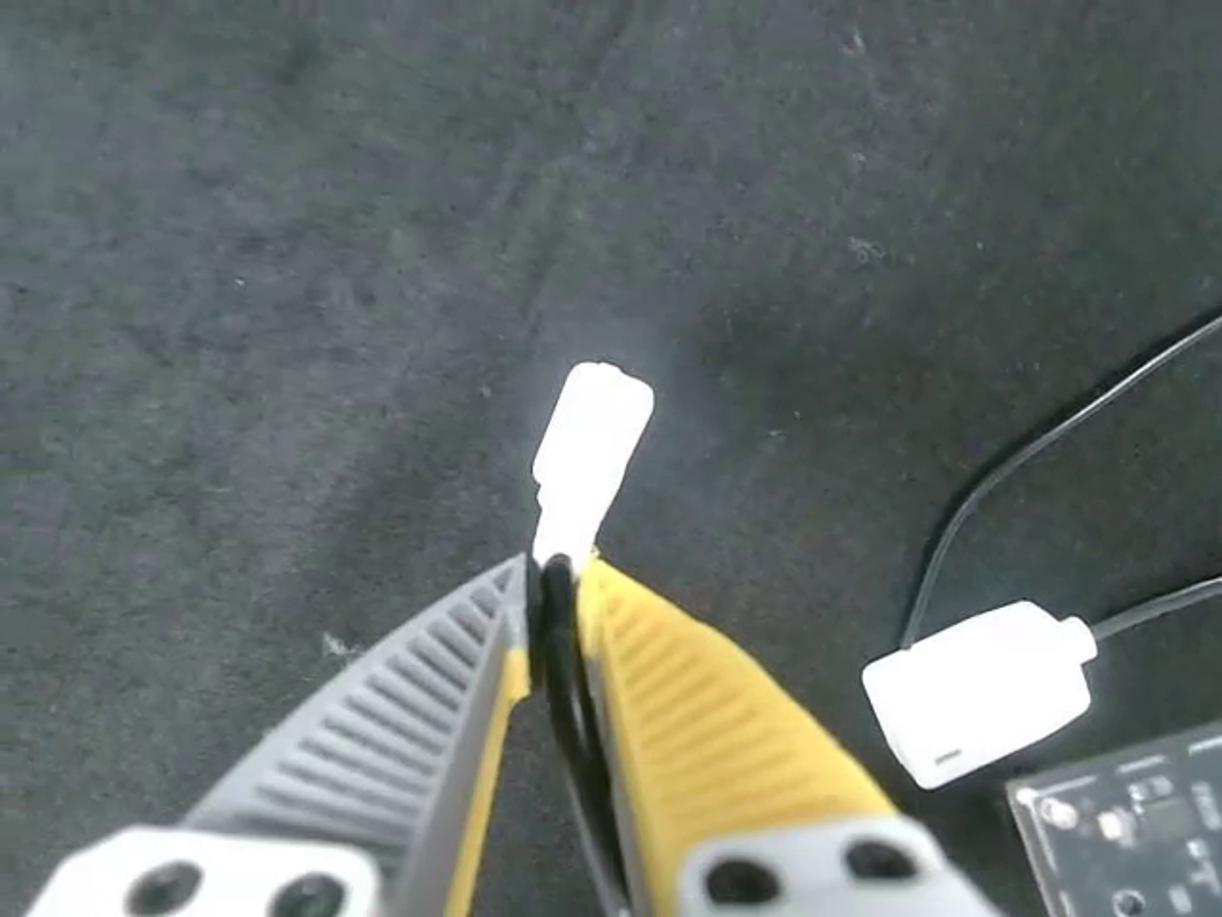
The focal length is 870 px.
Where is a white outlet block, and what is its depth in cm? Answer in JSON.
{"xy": [978, 694], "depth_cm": 21.9}
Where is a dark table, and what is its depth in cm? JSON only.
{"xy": [230, 232], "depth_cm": 18.5}
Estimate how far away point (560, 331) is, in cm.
19.5
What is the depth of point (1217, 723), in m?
0.23
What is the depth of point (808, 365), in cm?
20.0
